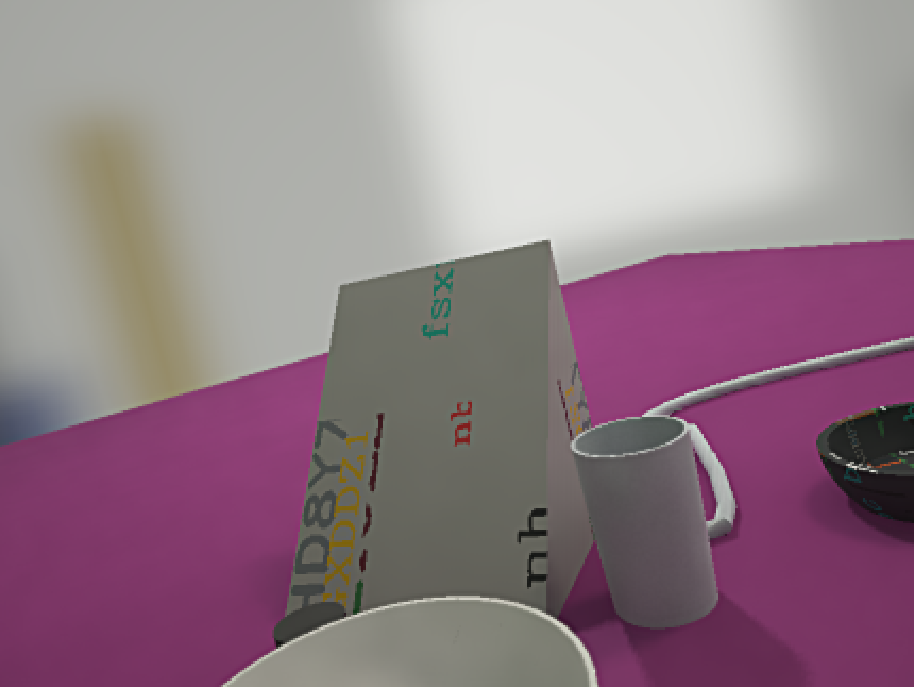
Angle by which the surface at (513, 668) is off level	63 deg
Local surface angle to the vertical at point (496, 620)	3 deg
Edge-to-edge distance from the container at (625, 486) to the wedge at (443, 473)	14 millimetres
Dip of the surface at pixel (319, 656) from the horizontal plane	84 deg
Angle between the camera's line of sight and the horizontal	9 deg
